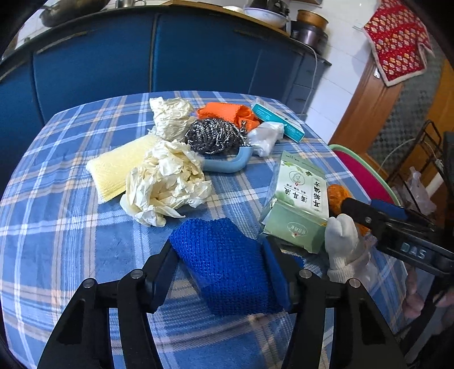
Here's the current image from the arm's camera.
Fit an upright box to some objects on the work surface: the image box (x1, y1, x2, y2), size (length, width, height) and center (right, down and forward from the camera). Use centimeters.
crumpled white paper: [120, 138, 212, 227]; [6.4, 4.2, 5.0]; [-4.6, 0.4, 12.2] cm

